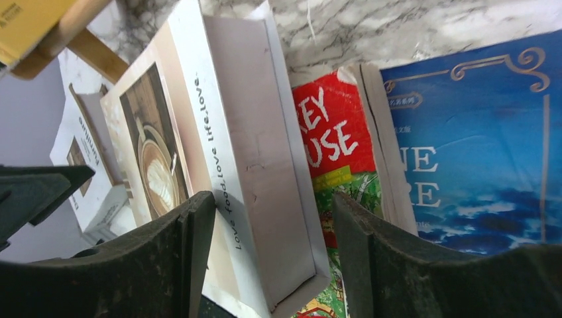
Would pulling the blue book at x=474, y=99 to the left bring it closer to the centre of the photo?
yes
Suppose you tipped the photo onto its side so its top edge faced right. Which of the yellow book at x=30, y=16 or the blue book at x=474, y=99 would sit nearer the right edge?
the yellow book
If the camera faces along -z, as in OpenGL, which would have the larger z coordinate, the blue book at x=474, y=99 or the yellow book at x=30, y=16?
the blue book
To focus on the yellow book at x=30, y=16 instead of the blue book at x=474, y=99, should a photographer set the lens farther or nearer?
farther
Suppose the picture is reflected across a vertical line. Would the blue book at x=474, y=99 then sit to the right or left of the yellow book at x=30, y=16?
left
